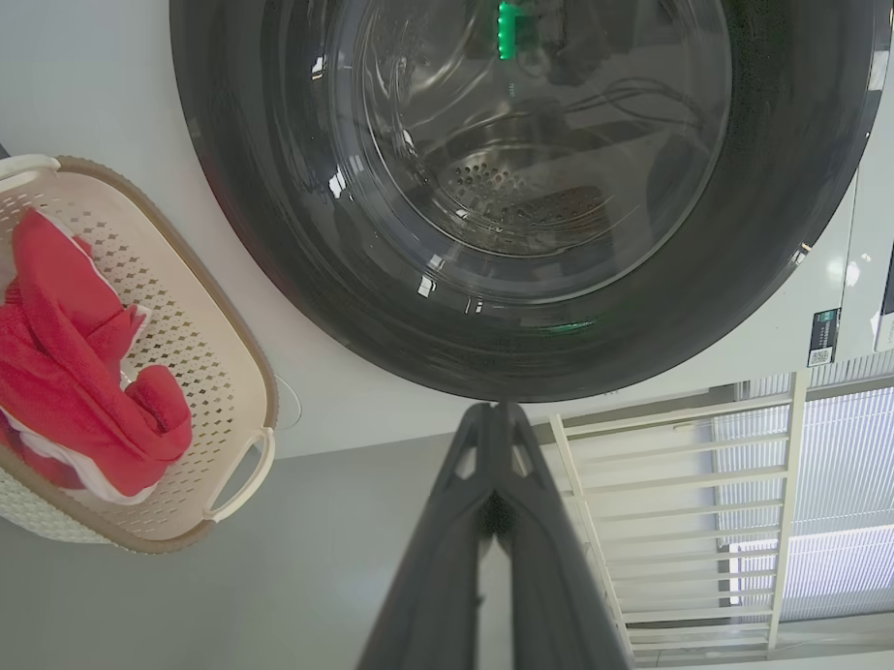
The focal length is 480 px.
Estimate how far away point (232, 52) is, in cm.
31.5
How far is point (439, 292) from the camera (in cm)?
44.4
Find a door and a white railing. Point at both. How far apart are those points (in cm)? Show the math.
Door: pixel (772, 242), depth ≈ 36.6 cm
White railing: pixel (685, 504), depth ≈ 214.2 cm
Difference in the image plane ≈ 94.5 cm
Depth difference = 214.2 - 36.6 = 177.6 cm
Straight-line distance = sqrt(difference in the image plane^2 + depth difference^2) = sqrt(94.5^2 + 177.6^2) = 201.2 cm
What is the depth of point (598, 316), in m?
0.43
